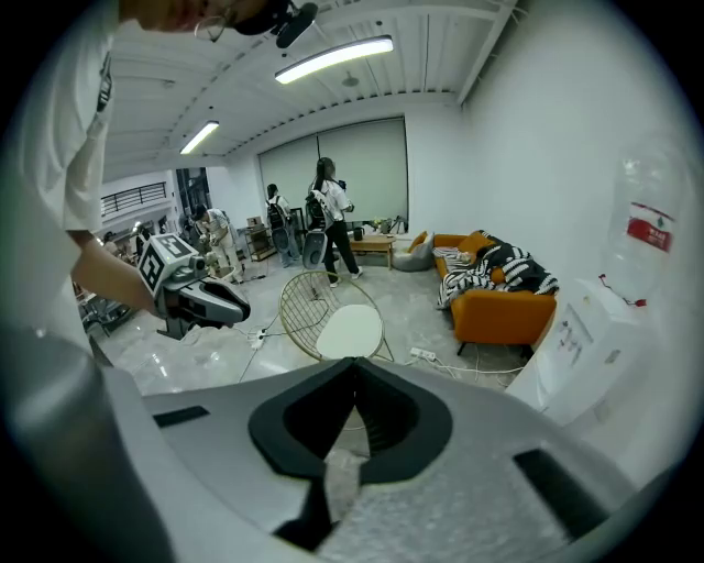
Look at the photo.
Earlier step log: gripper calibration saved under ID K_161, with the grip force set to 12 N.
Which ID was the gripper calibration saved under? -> The gripper calibration was saved under ID K_161.
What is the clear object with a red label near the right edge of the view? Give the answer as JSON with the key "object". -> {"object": "large plastic water bottle"}
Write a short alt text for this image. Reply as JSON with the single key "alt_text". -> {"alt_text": "Fisheye view past a gripper into a white-walled room with people, seating and ceiling lights"}
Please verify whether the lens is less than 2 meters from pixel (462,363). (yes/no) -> Yes
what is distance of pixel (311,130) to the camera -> 2.56 meters
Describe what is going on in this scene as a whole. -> A gripper fills the bottom of a wide fisheye view of a bright indoor room. A person in a white top stands close by on the left with another gripper device, and several people are standing farther back, some wearing backpacks. A round wire-framed chair, a sofa with striped fabric on it and a water dispenser are also in the room.
